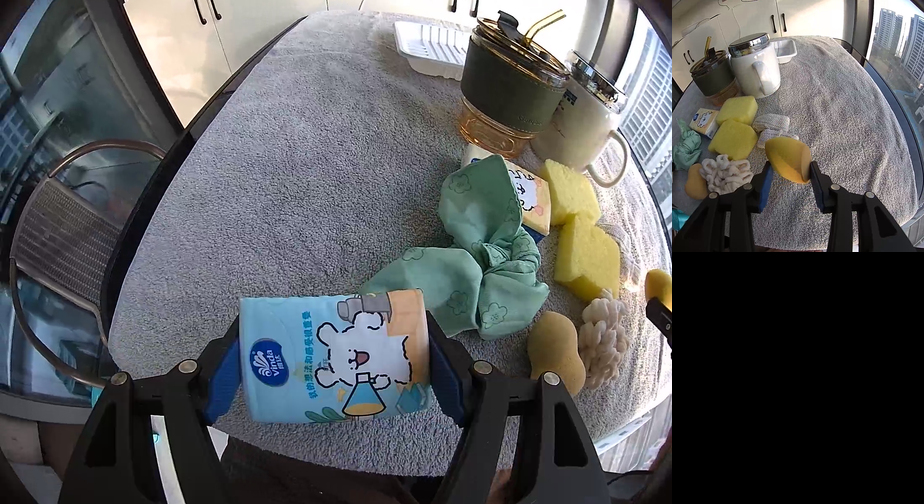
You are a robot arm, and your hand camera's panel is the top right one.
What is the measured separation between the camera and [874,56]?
1.904 feet

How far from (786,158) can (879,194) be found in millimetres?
143

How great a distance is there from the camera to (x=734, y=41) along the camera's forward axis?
0.158 meters

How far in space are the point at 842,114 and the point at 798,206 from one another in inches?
6.23

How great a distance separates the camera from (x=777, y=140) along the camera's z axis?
0.108m

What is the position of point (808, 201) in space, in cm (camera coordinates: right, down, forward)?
(1.4, 9.0, 12.4)

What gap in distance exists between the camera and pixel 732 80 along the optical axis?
208 millimetres

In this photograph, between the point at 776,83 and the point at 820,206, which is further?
the point at 776,83

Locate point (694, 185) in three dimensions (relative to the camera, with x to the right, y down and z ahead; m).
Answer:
(-0.141, 0.079, 0.100)

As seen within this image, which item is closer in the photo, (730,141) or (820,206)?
(820,206)

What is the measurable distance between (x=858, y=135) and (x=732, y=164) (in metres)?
0.186

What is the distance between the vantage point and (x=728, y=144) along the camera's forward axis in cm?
14.6

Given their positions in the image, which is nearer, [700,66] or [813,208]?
[813,208]

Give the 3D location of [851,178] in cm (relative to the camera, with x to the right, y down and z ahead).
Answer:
(7.1, 6.8, 13.6)

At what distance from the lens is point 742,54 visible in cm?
15.2

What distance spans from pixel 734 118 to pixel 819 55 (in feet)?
1.065

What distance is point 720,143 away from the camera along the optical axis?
0.147 metres

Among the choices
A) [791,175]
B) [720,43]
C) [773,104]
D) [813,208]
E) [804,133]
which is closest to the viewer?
[791,175]

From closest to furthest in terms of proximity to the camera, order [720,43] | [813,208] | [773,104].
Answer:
[813,208]
[773,104]
[720,43]

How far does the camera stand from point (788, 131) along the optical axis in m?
0.183

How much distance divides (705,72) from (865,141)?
29.9 centimetres

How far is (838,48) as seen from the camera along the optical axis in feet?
1.265

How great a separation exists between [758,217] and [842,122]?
0.189 m
